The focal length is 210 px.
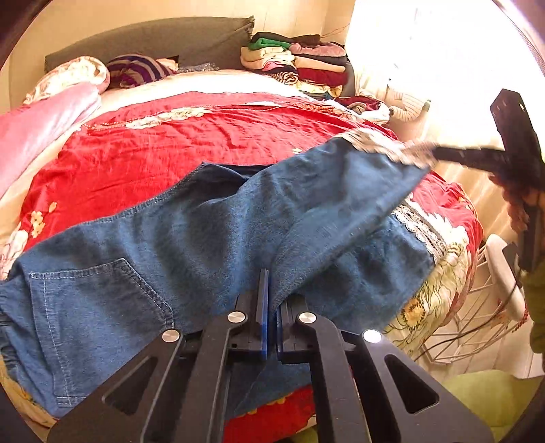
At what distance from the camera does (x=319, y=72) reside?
1434 millimetres

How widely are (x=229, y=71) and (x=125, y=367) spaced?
6.077 feet

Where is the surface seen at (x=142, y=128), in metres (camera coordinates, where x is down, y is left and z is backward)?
(-0.196, 0.261, -0.336)

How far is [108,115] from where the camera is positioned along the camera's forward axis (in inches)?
15.97

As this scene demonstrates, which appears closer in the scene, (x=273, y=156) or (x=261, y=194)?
(x=261, y=194)

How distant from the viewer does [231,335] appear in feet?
0.227

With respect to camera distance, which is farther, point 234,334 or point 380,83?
point 380,83

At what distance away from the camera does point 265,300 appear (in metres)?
0.091

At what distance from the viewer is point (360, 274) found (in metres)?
0.176

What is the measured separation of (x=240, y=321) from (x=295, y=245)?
6.2cm

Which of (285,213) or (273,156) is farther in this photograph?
(273,156)

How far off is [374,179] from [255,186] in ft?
0.355

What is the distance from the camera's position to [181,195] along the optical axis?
7.20 inches

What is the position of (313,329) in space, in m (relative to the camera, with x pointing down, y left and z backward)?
(0.039, -0.016, -0.070)

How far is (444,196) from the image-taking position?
0.345 meters

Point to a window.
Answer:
(442, 51)

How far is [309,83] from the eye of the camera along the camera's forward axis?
1.474m

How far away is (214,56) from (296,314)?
2.156 m
